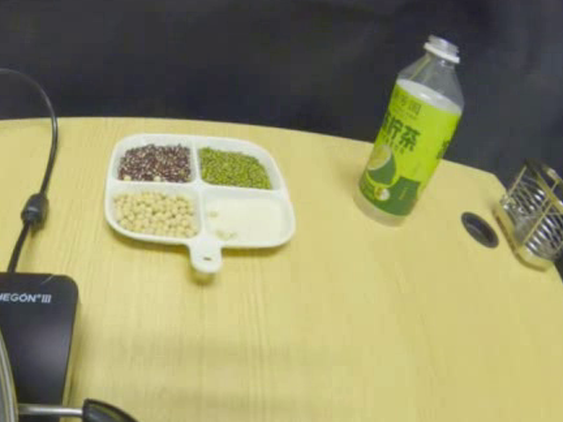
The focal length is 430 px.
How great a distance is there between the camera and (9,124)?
422mm

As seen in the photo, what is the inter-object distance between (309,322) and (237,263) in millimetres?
76

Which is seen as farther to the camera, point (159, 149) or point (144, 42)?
point (144, 42)

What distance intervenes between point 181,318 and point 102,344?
5.9 cm

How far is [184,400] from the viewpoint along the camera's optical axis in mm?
227

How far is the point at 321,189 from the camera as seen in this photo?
17.44 inches

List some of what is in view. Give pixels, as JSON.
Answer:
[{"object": "green bottle", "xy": [408, 136]}]

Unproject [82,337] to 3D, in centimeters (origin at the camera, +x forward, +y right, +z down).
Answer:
(23.8, -12.7, 9.4)

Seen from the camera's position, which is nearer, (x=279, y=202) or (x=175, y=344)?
(x=175, y=344)

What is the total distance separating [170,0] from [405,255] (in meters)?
0.434

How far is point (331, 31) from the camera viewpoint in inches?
22.57

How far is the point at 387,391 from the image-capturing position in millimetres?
277

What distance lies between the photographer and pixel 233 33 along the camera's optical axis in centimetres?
54.4

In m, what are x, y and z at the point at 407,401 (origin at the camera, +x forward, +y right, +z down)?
(0.275, 0.108, 0.140)

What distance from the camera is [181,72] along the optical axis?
56.2 centimetres

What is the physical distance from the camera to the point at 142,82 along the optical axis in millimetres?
554

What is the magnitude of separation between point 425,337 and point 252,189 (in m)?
0.205

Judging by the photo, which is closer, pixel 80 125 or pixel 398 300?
pixel 398 300
